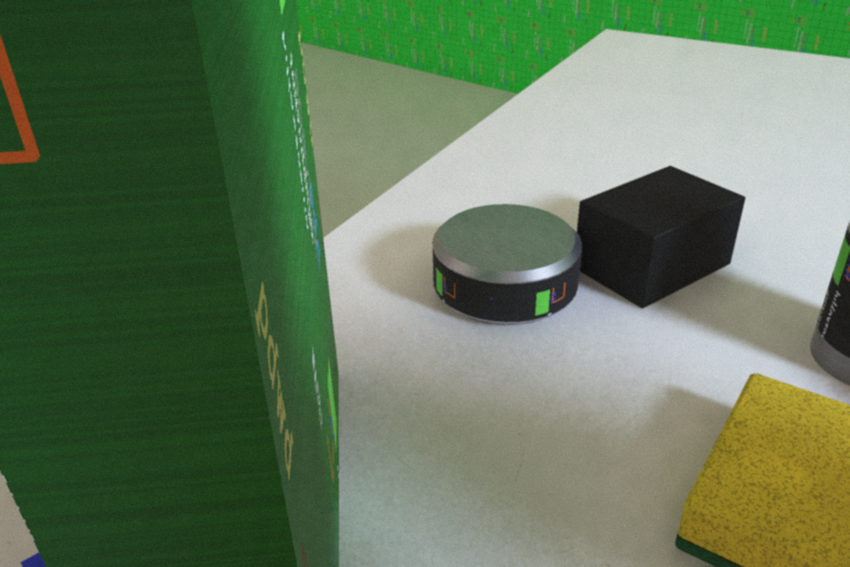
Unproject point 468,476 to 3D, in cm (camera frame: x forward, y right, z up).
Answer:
(33.0, 1.9, -8.4)

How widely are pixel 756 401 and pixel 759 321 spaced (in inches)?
4.09

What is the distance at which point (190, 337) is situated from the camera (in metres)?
0.131

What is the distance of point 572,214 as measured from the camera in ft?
1.721

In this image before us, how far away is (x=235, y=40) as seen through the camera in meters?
0.136

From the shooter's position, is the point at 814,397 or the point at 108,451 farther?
the point at 814,397

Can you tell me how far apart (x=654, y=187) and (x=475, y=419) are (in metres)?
0.190

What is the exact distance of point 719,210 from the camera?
0.430 metres

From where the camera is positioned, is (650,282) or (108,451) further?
(650,282)

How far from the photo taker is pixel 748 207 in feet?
1.728

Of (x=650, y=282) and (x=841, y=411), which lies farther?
(x=650, y=282)

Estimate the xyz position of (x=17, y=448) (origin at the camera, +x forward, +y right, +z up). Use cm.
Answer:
(14.1, -7.5, -3.1)

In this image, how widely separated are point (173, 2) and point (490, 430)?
0.921ft

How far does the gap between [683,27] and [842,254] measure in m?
2.681

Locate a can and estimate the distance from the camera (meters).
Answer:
[506, 263], 0.408 meters

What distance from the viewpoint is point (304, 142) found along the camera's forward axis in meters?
0.275

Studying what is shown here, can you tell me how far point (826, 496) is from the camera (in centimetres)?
28.4

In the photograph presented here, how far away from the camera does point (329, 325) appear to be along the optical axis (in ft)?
1.133
